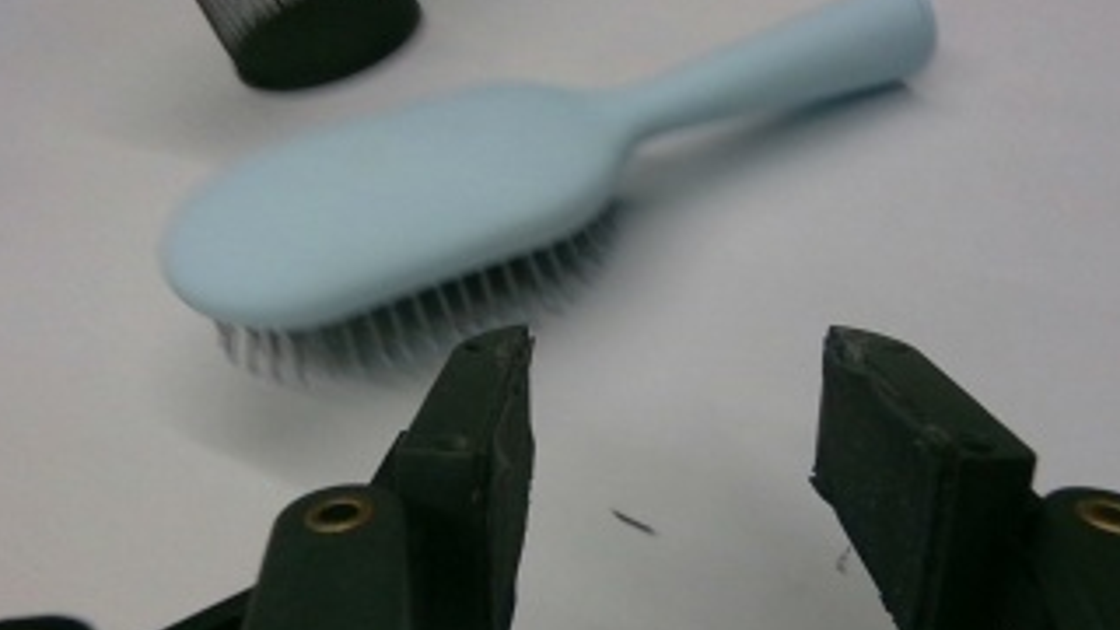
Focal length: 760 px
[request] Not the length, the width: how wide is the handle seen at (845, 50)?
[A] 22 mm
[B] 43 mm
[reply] A
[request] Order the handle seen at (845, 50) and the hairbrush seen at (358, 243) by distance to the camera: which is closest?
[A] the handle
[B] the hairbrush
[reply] B
